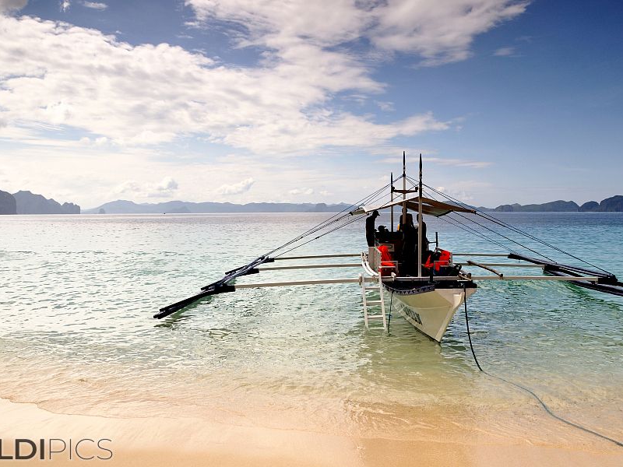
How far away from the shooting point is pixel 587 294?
1713 cm

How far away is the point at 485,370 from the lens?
8.49 m

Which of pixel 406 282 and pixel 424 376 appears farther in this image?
pixel 406 282

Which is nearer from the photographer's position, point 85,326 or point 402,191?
point 85,326

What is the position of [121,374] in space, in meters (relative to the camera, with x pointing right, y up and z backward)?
(-3.98, -2.97, -8.63)

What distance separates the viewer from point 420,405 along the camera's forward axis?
6.81 metres

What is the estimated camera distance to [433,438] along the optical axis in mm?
5675

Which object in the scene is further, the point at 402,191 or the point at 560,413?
the point at 402,191

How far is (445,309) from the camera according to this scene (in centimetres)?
961

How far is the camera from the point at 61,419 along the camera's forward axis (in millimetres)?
6448

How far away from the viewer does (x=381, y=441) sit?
5618mm

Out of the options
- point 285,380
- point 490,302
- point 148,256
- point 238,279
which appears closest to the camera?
point 285,380

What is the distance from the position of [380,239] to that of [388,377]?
7.46 meters

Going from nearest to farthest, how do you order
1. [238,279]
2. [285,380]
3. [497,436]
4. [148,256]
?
[497,436] < [285,380] < [238,279] < [148,256]

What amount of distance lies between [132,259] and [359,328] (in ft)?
84.0

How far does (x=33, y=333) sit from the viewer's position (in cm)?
1190

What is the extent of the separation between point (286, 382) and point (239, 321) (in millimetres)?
5691

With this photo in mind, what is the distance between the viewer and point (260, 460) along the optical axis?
203 inches

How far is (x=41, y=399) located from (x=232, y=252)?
101 ft

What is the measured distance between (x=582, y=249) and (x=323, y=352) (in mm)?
39090

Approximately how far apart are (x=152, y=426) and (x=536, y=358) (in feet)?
27.1

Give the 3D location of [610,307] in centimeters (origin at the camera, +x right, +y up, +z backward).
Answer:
(1127, -281, -1445)

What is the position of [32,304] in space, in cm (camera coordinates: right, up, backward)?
(-1064, -273, -1593)
